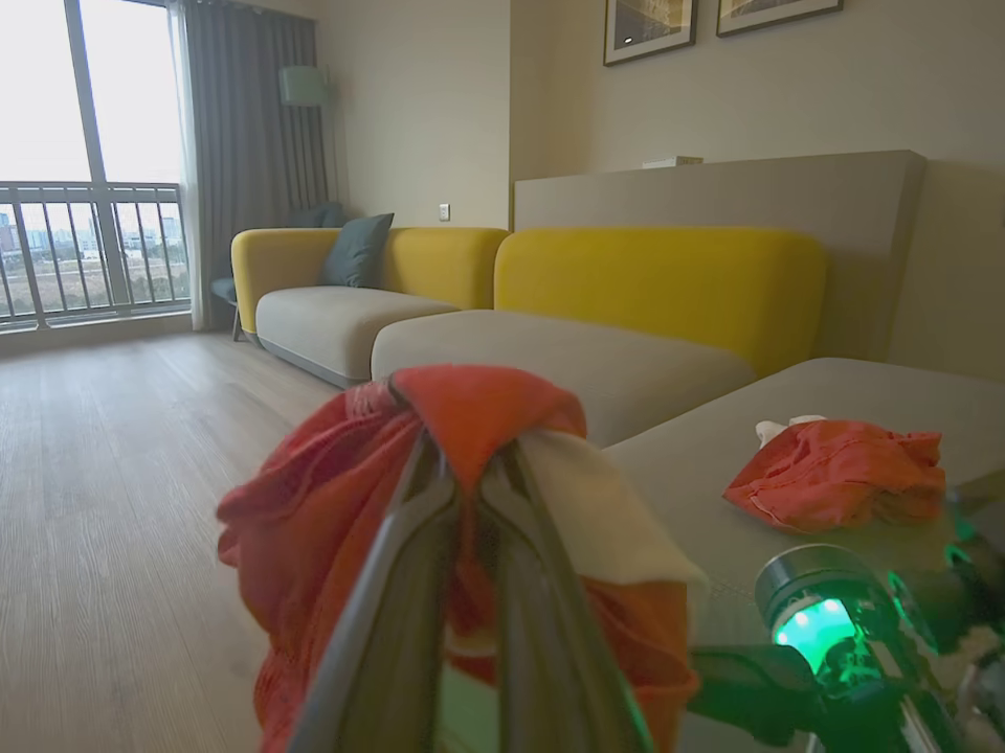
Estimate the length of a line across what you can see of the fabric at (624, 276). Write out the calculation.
Actual size: about 113.2 cm
Opposite edges: (500, 254), (820, 312)
Size in the image = sqrt((820 - 500)^2 + (312 - 254)^2) = 325 px
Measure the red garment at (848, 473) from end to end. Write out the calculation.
Actual size: about 22.6 cm
Opposite edges: (730, 486), (936, 464)
Size in the image = sqrt((936 - 730)^2 + (486 - 464)^2) = 207 px
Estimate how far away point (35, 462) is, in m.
1.519
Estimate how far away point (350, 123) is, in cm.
342.1
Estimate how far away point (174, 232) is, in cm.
342.4
